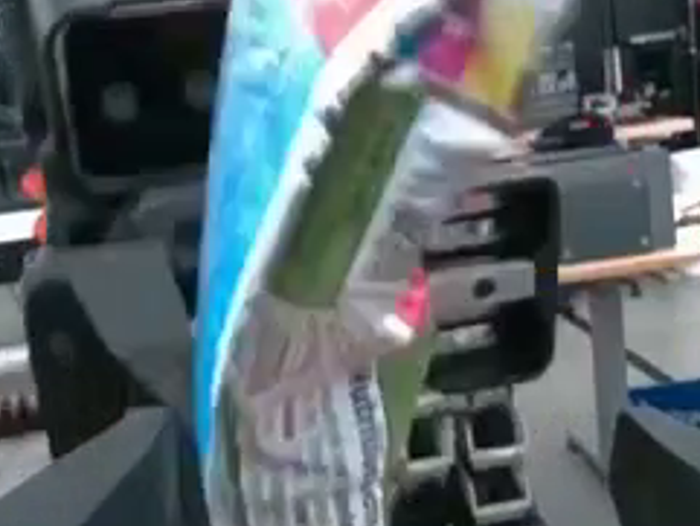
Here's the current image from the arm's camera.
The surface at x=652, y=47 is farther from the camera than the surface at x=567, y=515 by 2.12m.
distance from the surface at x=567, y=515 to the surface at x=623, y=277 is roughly 0.73m
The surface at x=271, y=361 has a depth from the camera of 0.10m.
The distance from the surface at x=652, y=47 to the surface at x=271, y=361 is 4.95m.
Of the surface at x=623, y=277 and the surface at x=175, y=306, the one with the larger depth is the surface at x=623, y=277.
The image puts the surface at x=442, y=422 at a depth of 2.31m.
